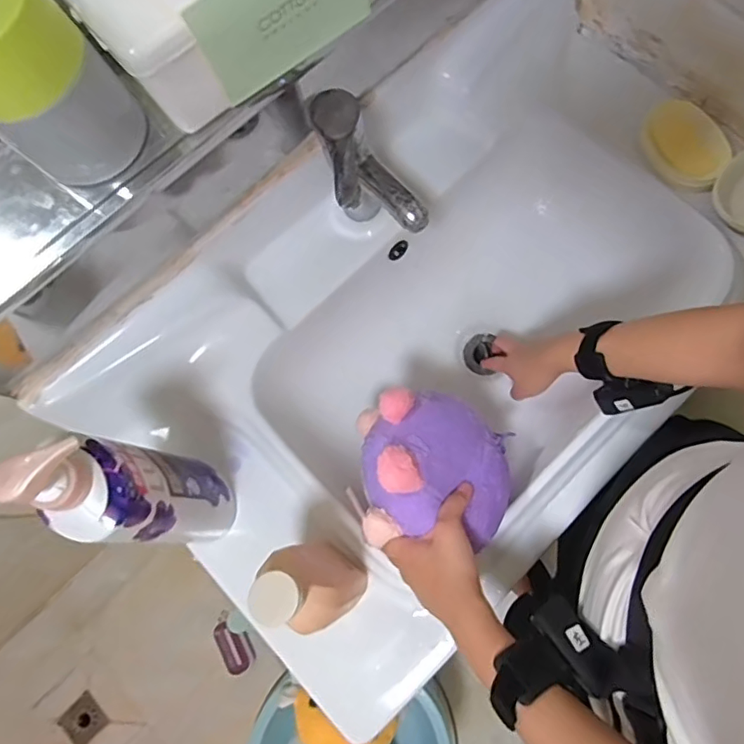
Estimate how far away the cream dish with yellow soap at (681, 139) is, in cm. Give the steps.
Endpoints: (647, 117), (721, 174)
True size ≈ 11.6 cm
Size in pixels = √((721 − 647)² + (174 − 117)²) = 93 px
Focal length ≈ 540 px
Distance = focal length × true size ÷ size in pixels = 540 × 11.6 ÷ 93 = 67.4 cm
